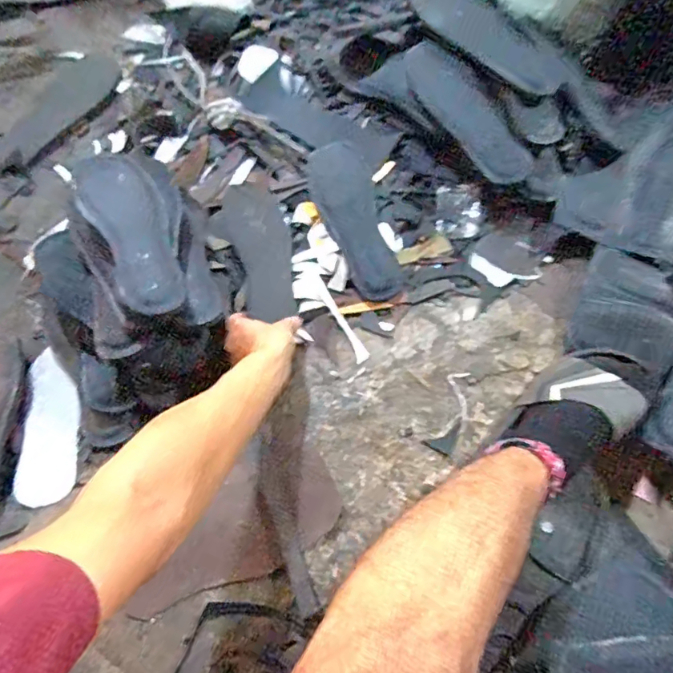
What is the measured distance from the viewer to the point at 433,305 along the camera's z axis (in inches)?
27.11

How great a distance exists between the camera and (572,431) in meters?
0.547

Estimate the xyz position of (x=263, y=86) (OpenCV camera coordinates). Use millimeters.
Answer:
(-116, -400, 801)

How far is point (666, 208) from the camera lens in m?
0.679

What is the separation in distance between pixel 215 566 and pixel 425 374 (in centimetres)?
32.1

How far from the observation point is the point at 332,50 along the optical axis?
80.0cm

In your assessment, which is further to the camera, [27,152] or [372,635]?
[27,152]

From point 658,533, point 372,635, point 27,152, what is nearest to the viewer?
point 372,635

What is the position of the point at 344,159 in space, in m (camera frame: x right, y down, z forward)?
(0.011, -0.266, 0.755)

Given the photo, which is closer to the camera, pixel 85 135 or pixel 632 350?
pixel 632 350

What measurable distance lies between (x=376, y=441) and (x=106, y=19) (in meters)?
0.865

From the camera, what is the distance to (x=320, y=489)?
0.559 meters

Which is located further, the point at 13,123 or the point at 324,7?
the point at 324,7

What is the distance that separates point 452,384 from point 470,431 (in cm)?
6.0

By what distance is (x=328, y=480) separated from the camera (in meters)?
0.565

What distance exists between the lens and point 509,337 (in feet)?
2.085

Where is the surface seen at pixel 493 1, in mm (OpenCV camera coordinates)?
(254, -541, 810)

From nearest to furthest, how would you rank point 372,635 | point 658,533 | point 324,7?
point 372,635 → point 658,533 → point 324,7

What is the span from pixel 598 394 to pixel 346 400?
0.283 metres

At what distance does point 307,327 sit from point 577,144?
1.576 feet

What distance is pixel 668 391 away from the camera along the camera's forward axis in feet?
1.911

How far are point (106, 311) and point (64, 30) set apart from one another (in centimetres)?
60.0

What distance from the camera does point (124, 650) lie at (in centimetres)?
49.3
